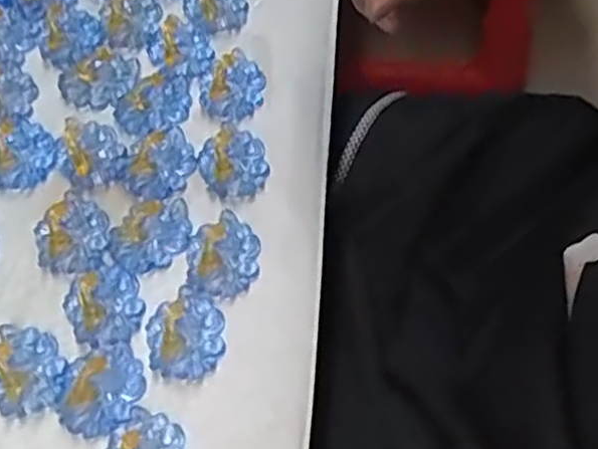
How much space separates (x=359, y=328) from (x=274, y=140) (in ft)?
0.40

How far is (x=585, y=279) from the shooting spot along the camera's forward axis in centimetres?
28.3

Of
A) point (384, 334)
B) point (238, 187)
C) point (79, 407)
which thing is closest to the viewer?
point (79, 407)

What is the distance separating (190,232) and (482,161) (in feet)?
0.66

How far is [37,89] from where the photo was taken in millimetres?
357

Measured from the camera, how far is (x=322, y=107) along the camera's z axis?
13.82 inches

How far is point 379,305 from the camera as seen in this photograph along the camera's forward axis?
1.333 feet

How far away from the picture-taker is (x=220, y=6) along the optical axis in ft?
1.23

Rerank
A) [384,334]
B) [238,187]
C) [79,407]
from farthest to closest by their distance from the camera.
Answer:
[384,334] → [238,187] → [79,407]

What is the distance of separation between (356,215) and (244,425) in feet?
0.61

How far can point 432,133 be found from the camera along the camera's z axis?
0.46 m

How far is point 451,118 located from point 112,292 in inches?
10.04

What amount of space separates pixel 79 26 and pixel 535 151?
0.863 ft

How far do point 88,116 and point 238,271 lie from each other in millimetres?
109

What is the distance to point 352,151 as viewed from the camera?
463 millimetres

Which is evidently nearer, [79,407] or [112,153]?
[79,407]

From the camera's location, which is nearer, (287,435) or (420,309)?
(287,435)

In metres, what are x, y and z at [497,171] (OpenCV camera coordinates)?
(0.117, -0.031, 0.431)

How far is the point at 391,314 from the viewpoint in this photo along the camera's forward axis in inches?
15.88

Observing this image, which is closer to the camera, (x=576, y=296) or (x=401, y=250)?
(x=576, y=296)

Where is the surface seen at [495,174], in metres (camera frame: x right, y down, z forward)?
(0.115, -0.029, 0.429)

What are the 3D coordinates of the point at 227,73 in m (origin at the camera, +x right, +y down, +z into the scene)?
(-0.034, -0.072, 0.352)

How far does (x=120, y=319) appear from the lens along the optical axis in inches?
11.76
